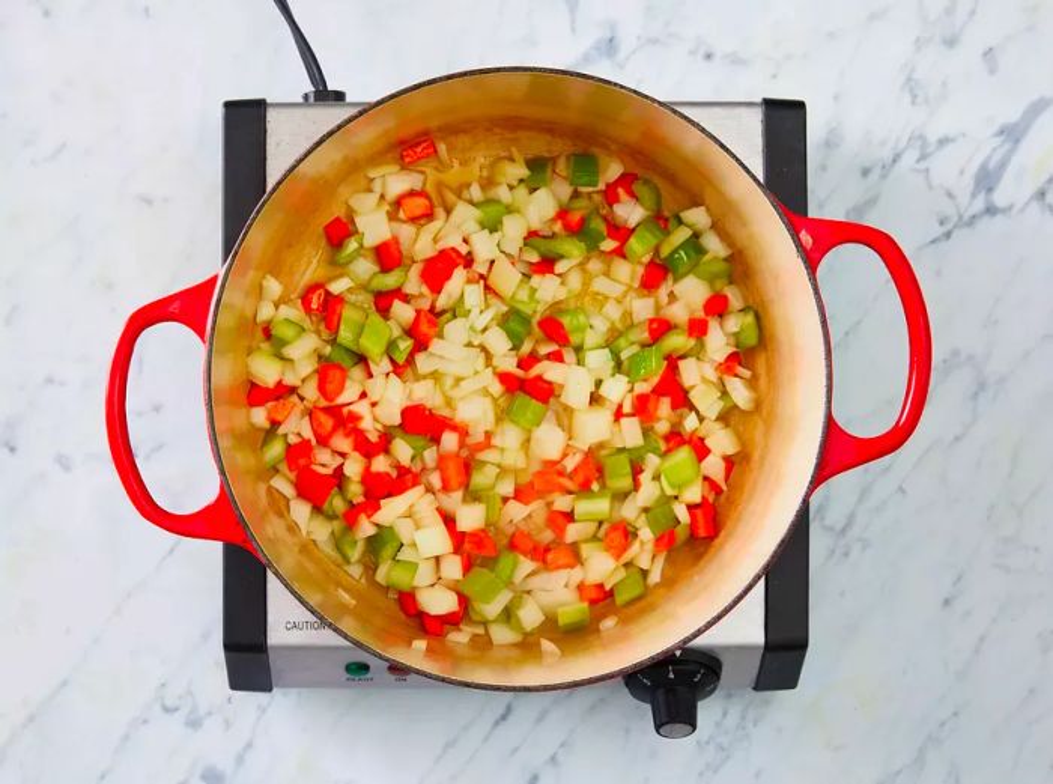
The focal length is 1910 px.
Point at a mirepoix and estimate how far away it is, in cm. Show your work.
Location: (504, 387)
Endpoints: (292, 518), (730, 252)
Size in the image = √((730 − 292)² + (518 − 252)²) = 512 px
Physical size ≈ 23.9 cm
Depth = focal length × physical size ÷ size in the image = 1910 × 23.9 ÷ 512 = 89.2 cm
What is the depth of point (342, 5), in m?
0.962
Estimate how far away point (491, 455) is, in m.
0.888
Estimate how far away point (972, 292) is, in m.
0.968
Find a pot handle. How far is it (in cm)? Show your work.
Location: (918, 340)
Endpoints: (864, 226), (882, 455)
Size in the image = √((882 − 864)² + (455 − 226)²) = 230 px
Physical size ≈ 9.9 cm
Depth = focal length × physical size ÷ size in the image = 1910 × 9.9 ÷ 230 = 82.2 cm
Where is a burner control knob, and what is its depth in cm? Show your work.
Location: (676, 689)
Endpoints: (652, 717), (710, 656)
Size in the image = √((710 − 652)² + (717 − 656)²) = 84 px
Physical size ≈ 3.9 cm
Depth = focal length × physical size ÷ size in the image = 1910 × 3.9 ÷ 84 = 88.7 cm
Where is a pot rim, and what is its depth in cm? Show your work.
Location: (814, 459)
Endpoints: (340, 121), (697, 635)
Size in the image = √((697 − 340)² + (635 − 121)²) = 626 px
Physical size ≈ 26.9 cm
Depth = focal length × physical size ÷ size in the image = 1910 × 26.9 ÷ 626 = 82.1 cm
